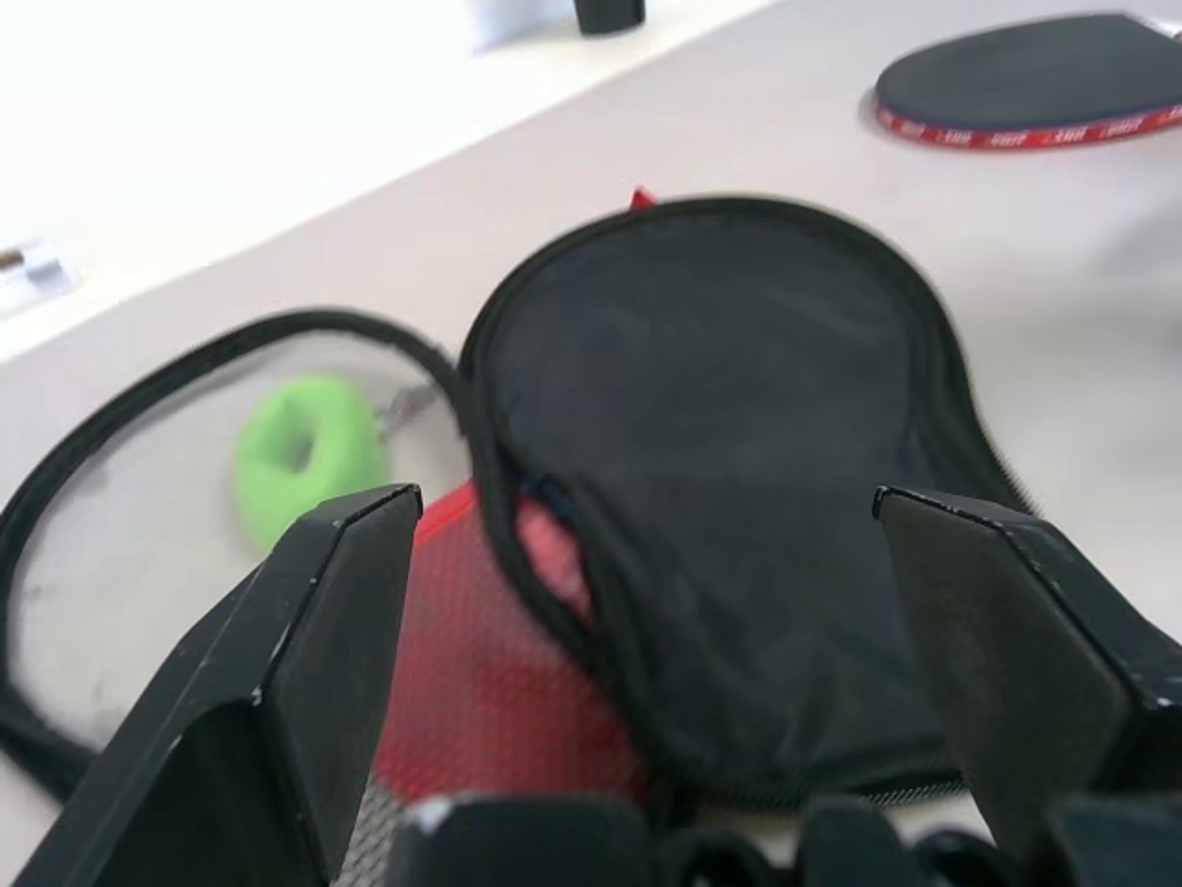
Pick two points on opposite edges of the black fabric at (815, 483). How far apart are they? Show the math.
Real span: about 12.5 cm
Edge pixels: (588, 575), (975, 419)
Apparent span = sqrt((975 - 588)^2 + (575 - 419)^2) = 417 px
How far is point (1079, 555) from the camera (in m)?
0.072
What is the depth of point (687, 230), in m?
0.326
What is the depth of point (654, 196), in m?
0.384
